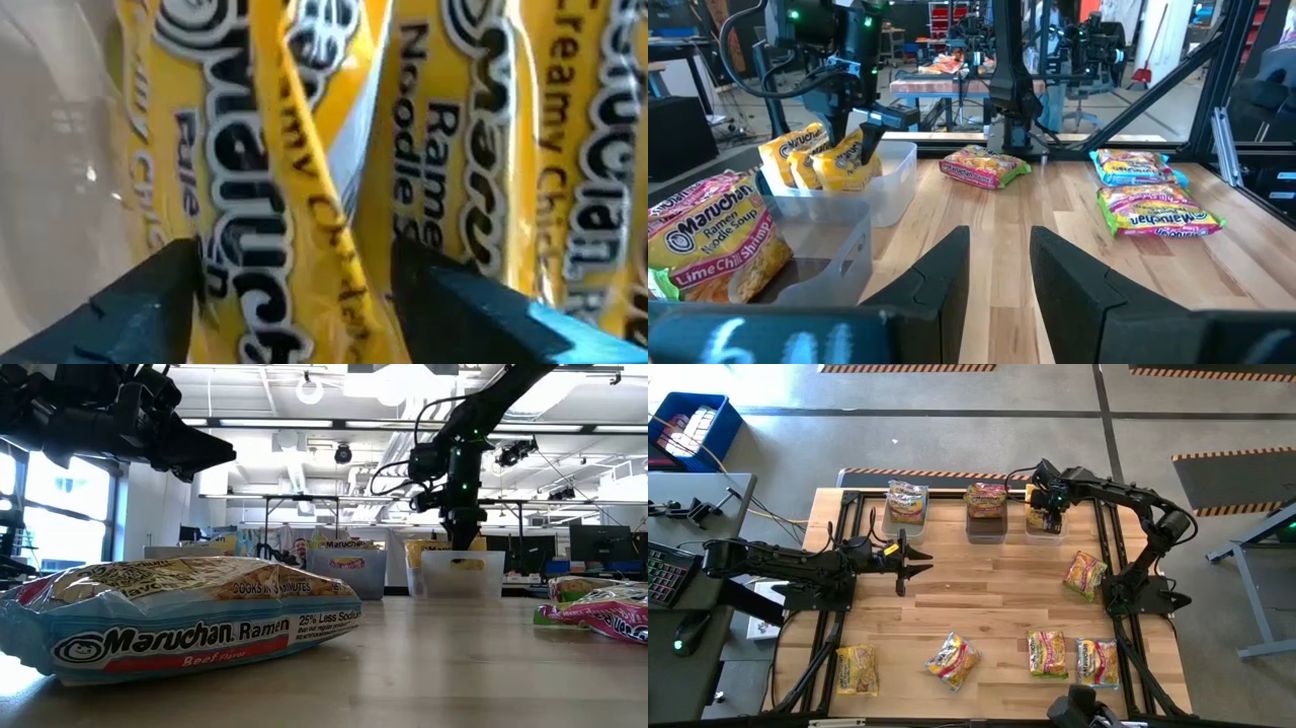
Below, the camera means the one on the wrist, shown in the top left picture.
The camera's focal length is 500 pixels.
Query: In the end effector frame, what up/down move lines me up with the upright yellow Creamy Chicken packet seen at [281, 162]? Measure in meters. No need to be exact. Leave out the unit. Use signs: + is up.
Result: 0.03
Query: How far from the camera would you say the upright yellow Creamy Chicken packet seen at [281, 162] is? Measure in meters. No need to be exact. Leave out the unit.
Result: 0.08
